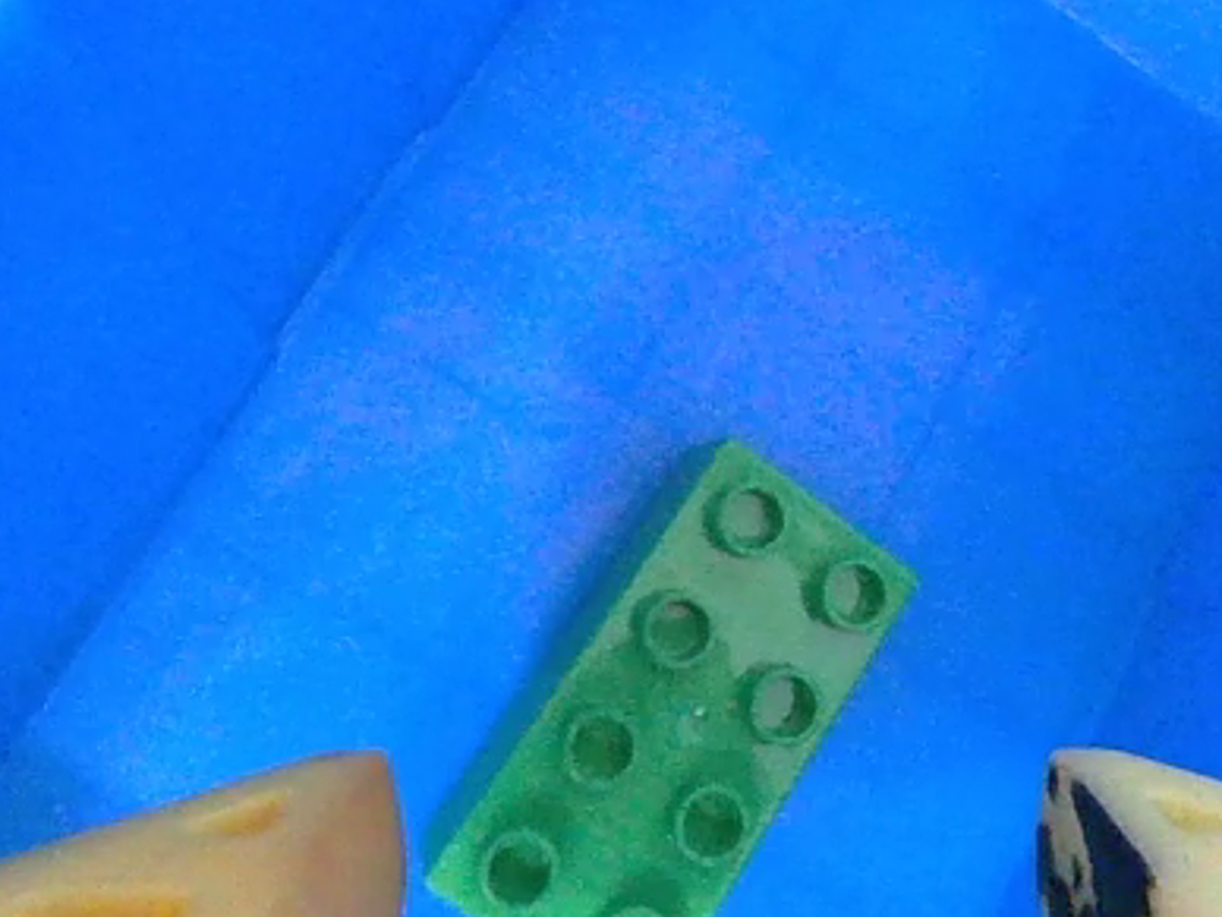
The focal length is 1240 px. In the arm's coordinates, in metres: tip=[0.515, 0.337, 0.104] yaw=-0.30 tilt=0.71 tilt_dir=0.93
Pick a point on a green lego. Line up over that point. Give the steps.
Green lego: pixel (675, 732)
Spot straight below the gripper: (589, 742)
Error right in the picture ≈ 0.010 m
Error up in the picture ≈ 0.000 m
Picture right, in the arm's axes = (cos(yaw), sin(yaw)) = (cos(-0.30), sin(-0.30)) = (0.955, -0.296)
Picture up, in the arm's axes = (-sin(yaw), cos(yaw)) = (0.296, 0.955)
Move = error right × picture right + error up × picture up = 0.010 × (0.955, -0.296) + 0.000 × (0.296, 0.955) = (0.010, -0.003) m
Target = tip + move = (0.515, 0.337) + (0.010, -0.003) = (0.525, 0.334) m
Length of the move = √(0.010² + (-0.003)²) = 0.010 m
Lined up before the move (within 0.02 m)? 0.010 < 0.02, so yes
